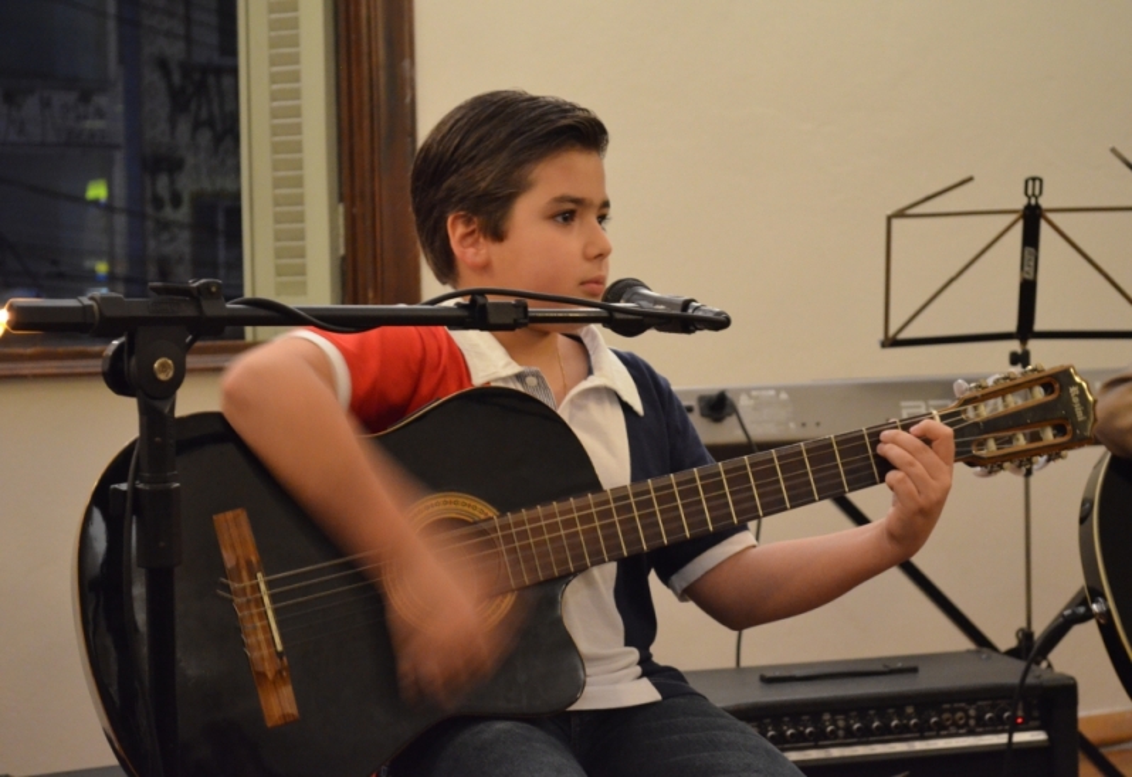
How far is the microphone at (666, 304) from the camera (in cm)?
260.9
